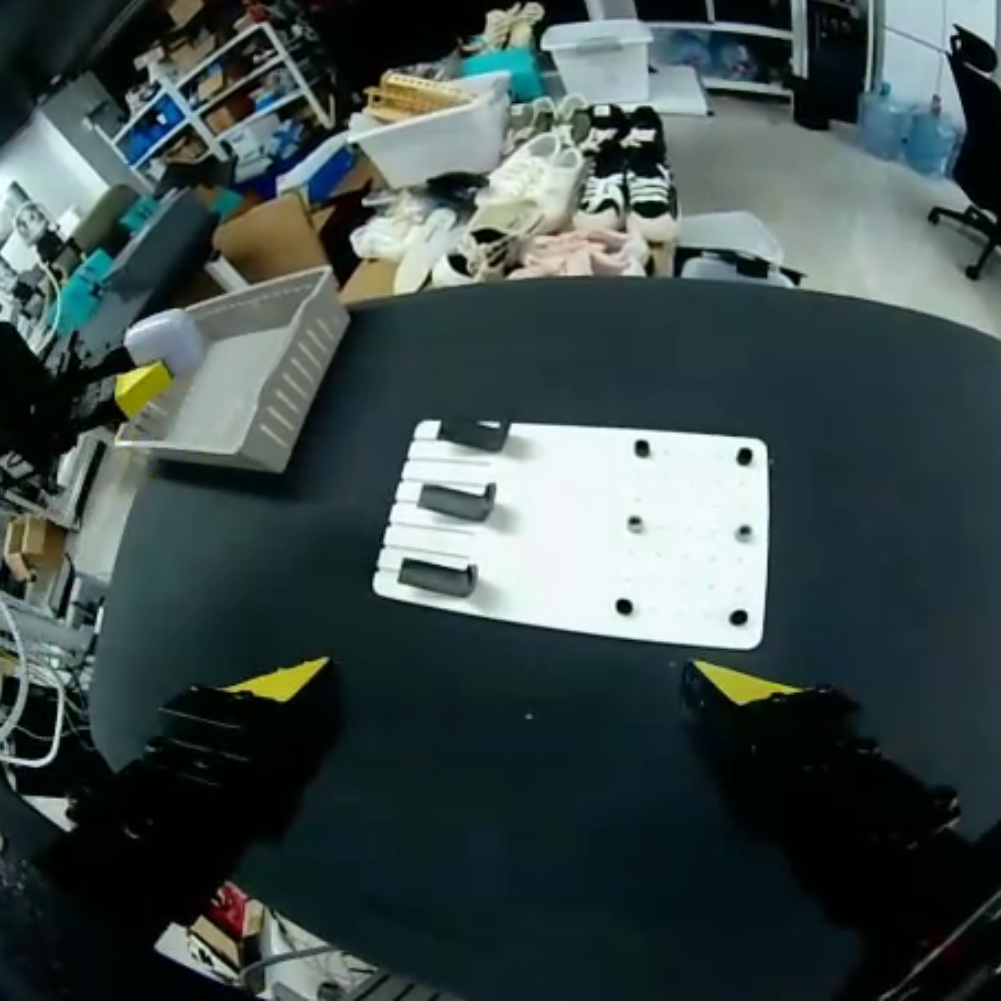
Q: I'd like to know the width of the board. Tell me briefly.
A: roughly 159 mm
